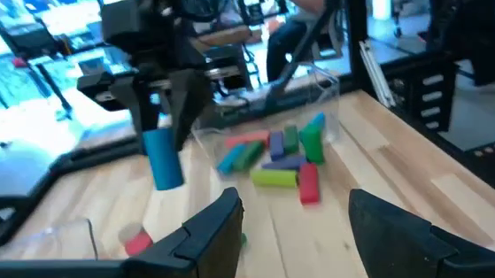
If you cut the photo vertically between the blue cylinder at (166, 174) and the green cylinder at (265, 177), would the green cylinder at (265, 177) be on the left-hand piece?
no
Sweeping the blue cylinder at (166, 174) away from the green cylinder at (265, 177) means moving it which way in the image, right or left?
left
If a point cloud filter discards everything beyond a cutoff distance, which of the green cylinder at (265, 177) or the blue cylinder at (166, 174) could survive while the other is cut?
the blue cylinder
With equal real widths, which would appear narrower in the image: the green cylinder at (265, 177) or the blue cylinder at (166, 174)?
the green cylinder
